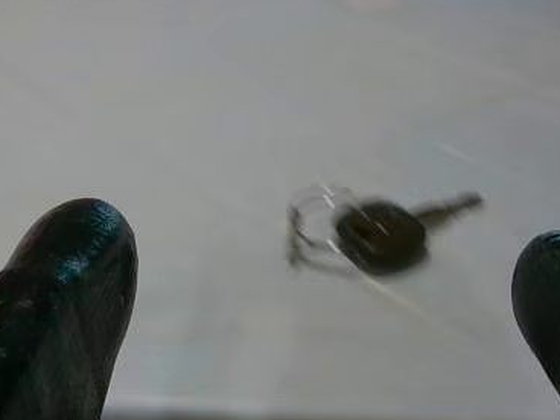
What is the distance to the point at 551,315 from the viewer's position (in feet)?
0.31

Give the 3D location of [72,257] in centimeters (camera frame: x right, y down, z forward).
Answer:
(-2.7, 0.6, 8.2)

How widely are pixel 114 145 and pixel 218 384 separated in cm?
15.0

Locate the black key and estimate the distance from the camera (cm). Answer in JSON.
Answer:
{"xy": [378, 235], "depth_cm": 23.8}

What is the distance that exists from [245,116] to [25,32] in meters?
0.18

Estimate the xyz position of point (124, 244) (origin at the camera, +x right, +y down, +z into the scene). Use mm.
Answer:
(-25, 6, 98)

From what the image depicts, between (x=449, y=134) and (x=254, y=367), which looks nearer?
(x=254, y=367)

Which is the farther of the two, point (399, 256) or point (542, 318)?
point (399, 256)

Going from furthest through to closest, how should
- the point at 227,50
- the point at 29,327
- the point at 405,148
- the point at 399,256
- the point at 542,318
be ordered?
the point at 227,50, the point at 405,148, the point at 399,256, the point at 542,318, the point at 29,327

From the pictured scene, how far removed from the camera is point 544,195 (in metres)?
0.28

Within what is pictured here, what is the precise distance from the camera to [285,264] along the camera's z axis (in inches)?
9.21

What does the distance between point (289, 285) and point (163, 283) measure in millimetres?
45

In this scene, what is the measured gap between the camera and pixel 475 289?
0.750 ft

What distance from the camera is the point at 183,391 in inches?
7.23

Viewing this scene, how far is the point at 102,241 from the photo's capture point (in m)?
0.09

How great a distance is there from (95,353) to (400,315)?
0.15 meters

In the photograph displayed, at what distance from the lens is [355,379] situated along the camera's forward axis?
0.19 m

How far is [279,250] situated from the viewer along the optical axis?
0.788 ft
